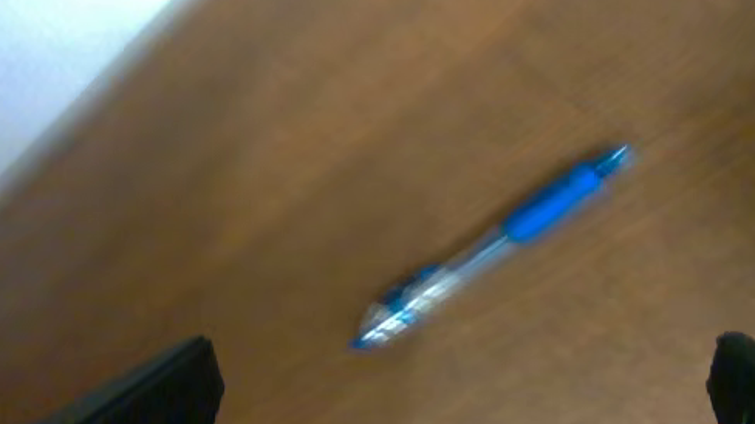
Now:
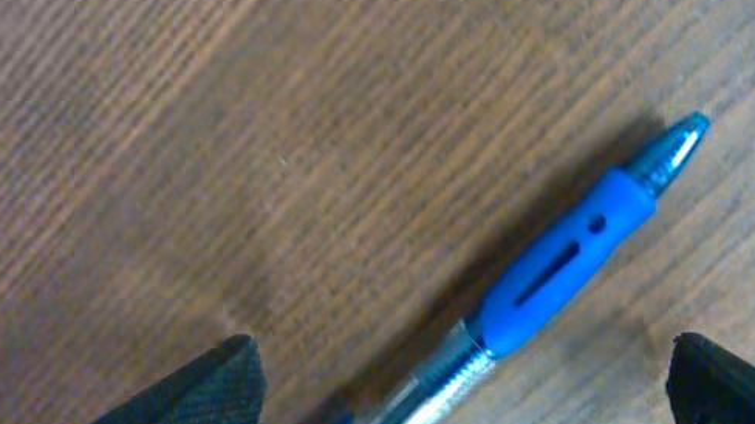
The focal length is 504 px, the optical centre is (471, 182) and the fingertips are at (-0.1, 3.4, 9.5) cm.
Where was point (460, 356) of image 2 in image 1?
[491, 239]
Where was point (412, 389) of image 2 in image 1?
[467, 252]
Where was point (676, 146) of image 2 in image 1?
[616, 157]
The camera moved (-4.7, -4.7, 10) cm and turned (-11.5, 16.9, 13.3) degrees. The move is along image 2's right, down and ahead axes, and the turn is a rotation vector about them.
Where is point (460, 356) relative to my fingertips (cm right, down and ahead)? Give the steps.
Match in image 1: (491, 239)
Lens distortion: small
Corrected for the turn = (491, 239) rotated by (11.5, -16.9, -13.3) degrees = (342, 149)
Shift in y = 149 − 356 = -207 px
Pixels from centre = 149 − 182 = -33 px
Depth = (focal length × move down − pixels from centre × move ahead) / shift = (504 × (-4.7) − (-33) × 10) / (-207) = (-2368.8 − (-330)) / (-207) = -2038.8 / (-207) = 9.8 cm
Right of the camera = (x − centre x) × depth / focal length = (460 − 471) × 9.8 / 504 = -0.2 cm
Down from the camera = (y − centre y) × depth / focal length = (356 − 182) × 9.8 / 504 = 3.4 cm
From the fingertips = (right, down, depth) − fingertips = (-0.2, 3.4, 9.8) − (-0.1, 3.4, 9.5) = (-0.1, 0.0, 0.3) cm
Between the fingers? yes
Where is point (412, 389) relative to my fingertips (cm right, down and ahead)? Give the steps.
Match in image 1: (467, 252)
Lens distortion: small
Corrected for the turn = (467, 252) rotated by (11.5, -16.9, -13.3) degrees = (320, 168)
Shift in y = 168 − 389 = -221 px
Pixels from centre = 168 − 182 = -14 px
Depth = (focal length × move down − pixels from centre × move ahead) / shift = (504 × (-4.7) − (-14) × 10) / (-221) = (-2368.8 − (-140)) / (-221) = -2228.8 / (-221) = 10.1 cm
Right of the camera = (x − centre x) × depth / focal length = (412 − 471) × 10.1 / 504 = -1.2 cm
Down from the camera = (y − centre y) × depth / focal length = (389 − 182) × 10.1 / 504 = 4.1 cm
From the fingertips = (right, down, depth) − fingertips = (-1.2, 4.1, 10.1) − (-0.1, 3.4, 9.5) = (-1.1, 0.7, 0.6) cm
Between the fingers? yes
